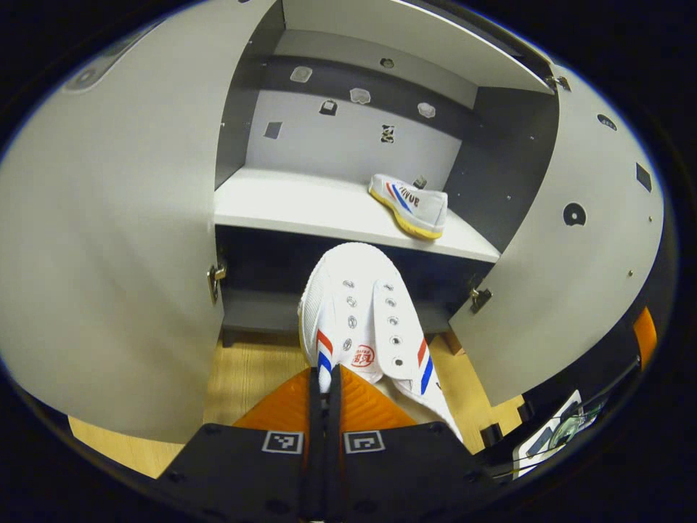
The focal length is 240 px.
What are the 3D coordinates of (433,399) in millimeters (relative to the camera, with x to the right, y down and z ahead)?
(53, 90, 108)

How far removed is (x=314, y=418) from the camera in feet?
0.233

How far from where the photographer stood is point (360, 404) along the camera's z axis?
82 millimetres

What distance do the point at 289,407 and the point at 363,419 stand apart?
3.2 centimetres

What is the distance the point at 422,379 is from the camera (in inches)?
4.62

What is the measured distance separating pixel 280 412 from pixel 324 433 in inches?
0.85

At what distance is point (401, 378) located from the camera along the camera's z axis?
116 mm

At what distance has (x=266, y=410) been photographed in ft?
0.243

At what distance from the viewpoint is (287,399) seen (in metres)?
0.084

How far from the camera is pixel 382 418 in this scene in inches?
2.84

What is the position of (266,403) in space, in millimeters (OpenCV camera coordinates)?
(-34, 72, 80)

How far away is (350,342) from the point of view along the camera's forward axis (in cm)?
13.4

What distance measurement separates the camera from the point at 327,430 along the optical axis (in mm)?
65

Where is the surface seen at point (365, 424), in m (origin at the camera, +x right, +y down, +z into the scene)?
(0.009, 0.071, 0.068)
